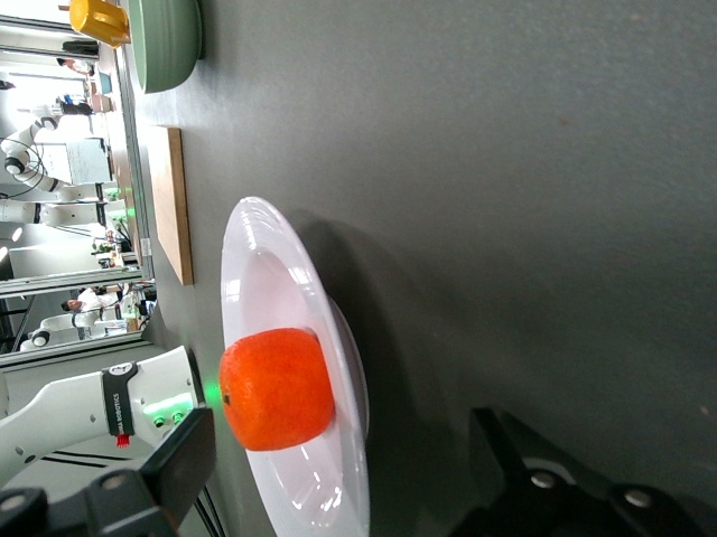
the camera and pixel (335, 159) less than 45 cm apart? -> Yes.
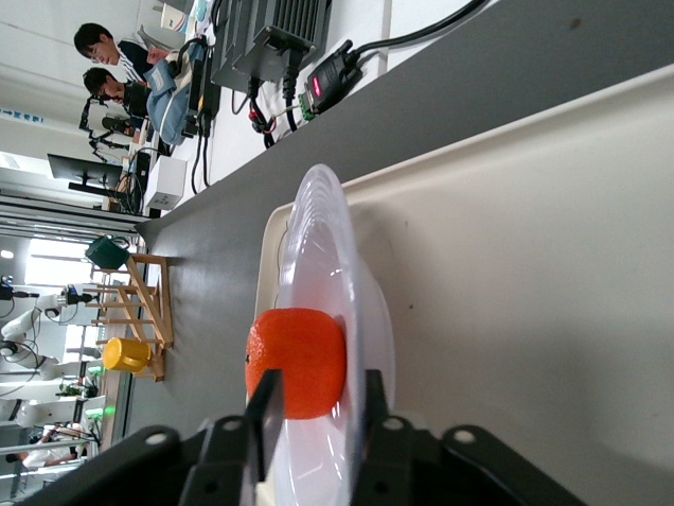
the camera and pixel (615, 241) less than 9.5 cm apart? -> No.
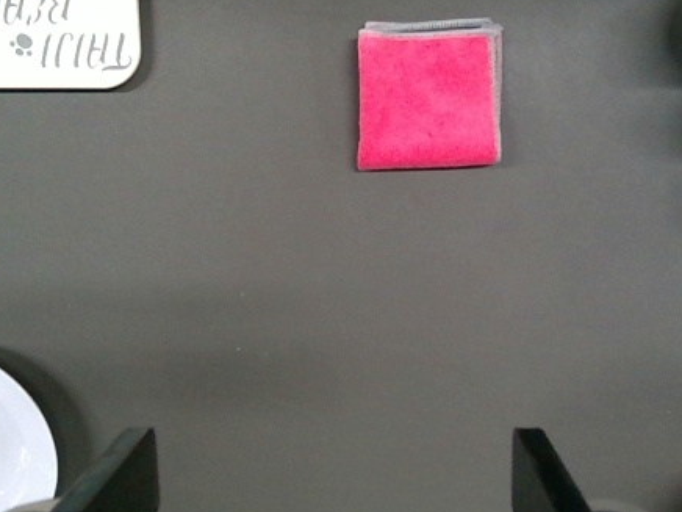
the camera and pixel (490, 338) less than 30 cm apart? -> No.
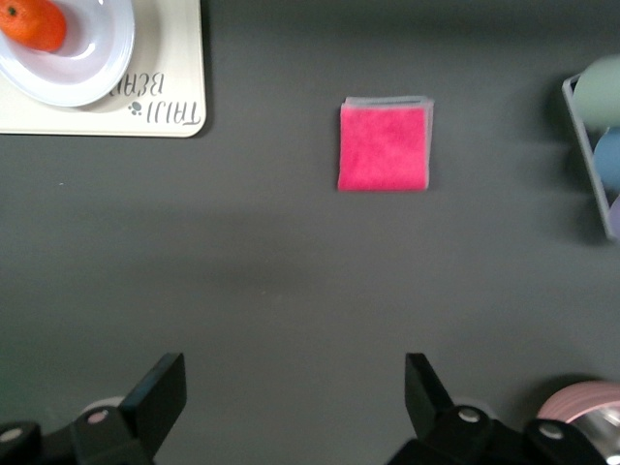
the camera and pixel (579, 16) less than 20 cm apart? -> No.
